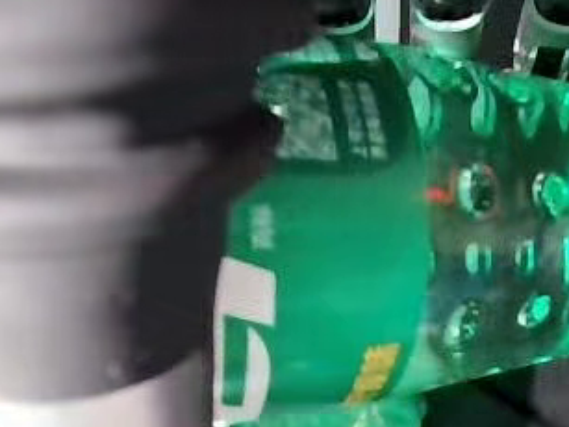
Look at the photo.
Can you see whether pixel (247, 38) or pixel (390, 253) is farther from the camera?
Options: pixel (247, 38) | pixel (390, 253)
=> pixel (390, 253)
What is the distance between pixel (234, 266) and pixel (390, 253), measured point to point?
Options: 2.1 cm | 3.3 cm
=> 2.1 cm
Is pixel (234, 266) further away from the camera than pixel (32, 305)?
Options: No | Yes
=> Yes
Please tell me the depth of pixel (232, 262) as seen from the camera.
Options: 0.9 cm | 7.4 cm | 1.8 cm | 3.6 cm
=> 7.4 cm
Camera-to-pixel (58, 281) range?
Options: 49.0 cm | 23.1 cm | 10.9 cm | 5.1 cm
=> 5.1 cm
